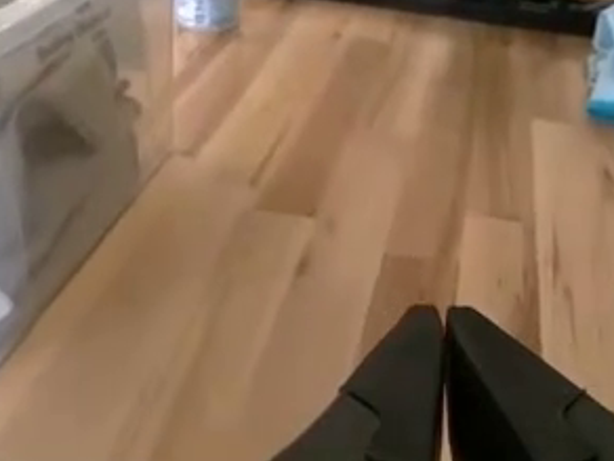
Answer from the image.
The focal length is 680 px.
does pixel (x=516, y=361) sit closer to the lens than pixel (x=114, y=28) does
(Y/N) Answer: Y
How much is the distance from pixel (x=495, y=129) to pixel (x=114, y=28)? Answer: around 28.9 cm
Going by depth from the camera, is pixel (x=495, y=129) the nearer one relative to pixel (x=495, y=194)? (Y/N) Answer: N
Who is nearer to the camera, pixel (x=448, y=287) or pixel (x=453, y=198)? Answer: pixel (x=448, y=287)
what is distance of pixel (x=406, y=361) to the camera Answer: around 8.1 cm
I'd like to know the distance between pixel (x=495, y=194) and pixel (x=406, y=361). Answer: around 37.2 cm
